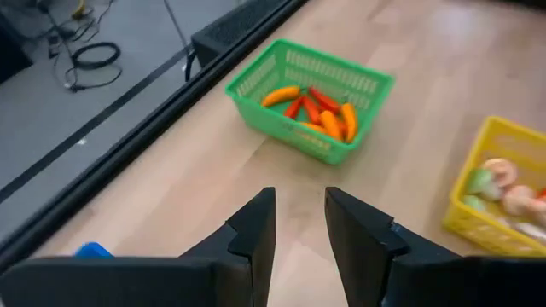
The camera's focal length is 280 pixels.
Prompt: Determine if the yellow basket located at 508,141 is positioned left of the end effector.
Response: No.

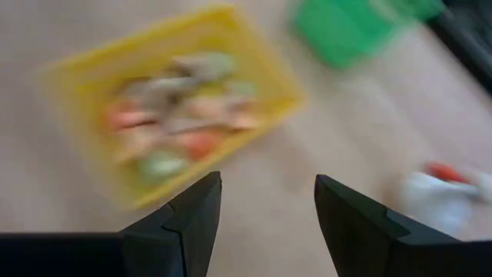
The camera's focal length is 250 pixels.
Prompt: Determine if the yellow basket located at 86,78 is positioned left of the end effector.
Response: Yes.

